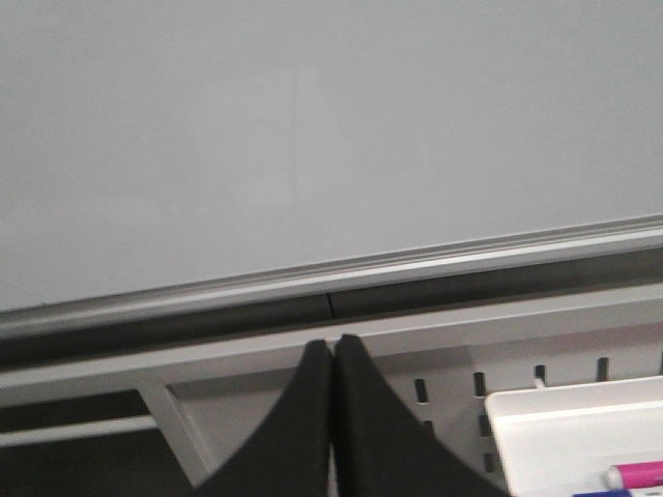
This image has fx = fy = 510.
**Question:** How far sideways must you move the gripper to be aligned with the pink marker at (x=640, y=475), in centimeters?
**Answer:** My estimate is 17.6 centimeters right.

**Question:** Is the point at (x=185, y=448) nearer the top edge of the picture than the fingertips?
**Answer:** No.

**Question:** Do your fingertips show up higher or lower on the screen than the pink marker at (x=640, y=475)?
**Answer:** In the picture, the fingertips appear higher than the pink marker at (x=640, y=475).

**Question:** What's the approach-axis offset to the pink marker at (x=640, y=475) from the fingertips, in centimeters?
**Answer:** About 12.5 centimeters along the axis.

